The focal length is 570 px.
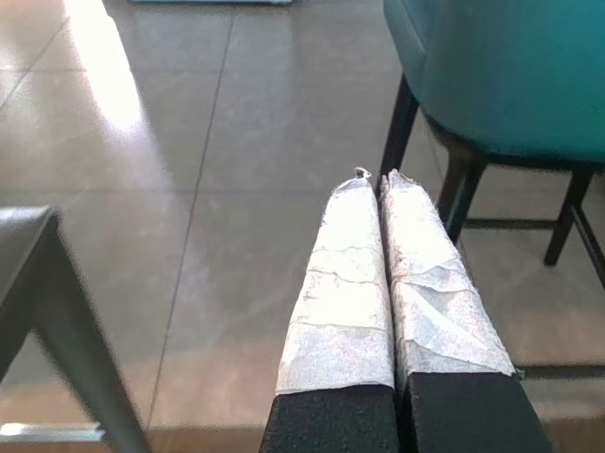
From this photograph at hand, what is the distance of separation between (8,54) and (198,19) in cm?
63.8

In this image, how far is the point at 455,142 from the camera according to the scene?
0.581m

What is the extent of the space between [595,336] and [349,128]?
81.5 centimetres

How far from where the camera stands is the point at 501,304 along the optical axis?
43.37 inches

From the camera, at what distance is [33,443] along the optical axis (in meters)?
0.895

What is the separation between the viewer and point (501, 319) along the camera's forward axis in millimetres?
1076

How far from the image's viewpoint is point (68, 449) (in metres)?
0.890

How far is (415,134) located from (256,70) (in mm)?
563

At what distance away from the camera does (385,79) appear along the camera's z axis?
5.750ft

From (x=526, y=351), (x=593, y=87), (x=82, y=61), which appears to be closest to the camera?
(x=593, y=87)

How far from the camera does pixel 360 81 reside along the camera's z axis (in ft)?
5.713

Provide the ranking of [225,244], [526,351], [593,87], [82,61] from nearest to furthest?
[593,87], [526,351], [225,244], [82,61]

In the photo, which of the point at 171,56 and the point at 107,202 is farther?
the point at 171,56

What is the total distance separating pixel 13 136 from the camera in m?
1.500

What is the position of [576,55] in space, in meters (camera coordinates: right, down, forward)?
(0.224, -0.141, 0.450)

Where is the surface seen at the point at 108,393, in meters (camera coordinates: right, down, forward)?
(-0.200, 0.173, 0.592)

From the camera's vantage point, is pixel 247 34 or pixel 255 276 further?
pixel 247 34

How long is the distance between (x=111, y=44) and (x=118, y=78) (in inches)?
9.36

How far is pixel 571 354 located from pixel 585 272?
0.229 meters

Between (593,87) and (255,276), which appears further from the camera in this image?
(255,276)

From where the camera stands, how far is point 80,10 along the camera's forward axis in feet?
6.882

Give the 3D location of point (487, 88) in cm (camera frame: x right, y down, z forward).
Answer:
(16.7, -12.5, 50.2)

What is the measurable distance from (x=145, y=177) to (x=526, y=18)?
1.098 m
